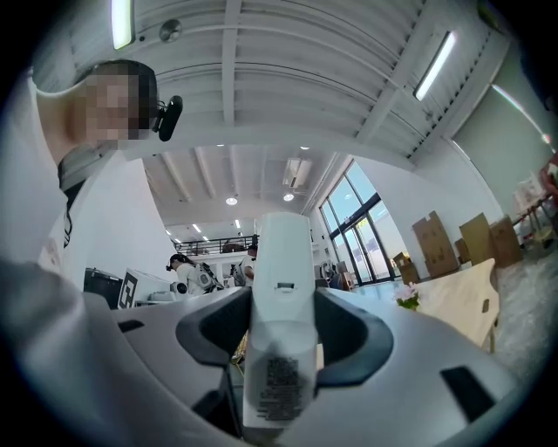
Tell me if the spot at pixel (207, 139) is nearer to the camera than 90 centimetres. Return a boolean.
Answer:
False
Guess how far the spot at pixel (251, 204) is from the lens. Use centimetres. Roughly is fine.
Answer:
730
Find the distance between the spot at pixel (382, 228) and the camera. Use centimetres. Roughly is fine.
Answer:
363
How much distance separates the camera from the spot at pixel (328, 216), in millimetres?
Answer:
6499
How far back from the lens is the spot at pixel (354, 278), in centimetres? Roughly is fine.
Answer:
485
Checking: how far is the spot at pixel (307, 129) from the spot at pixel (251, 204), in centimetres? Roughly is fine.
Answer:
609
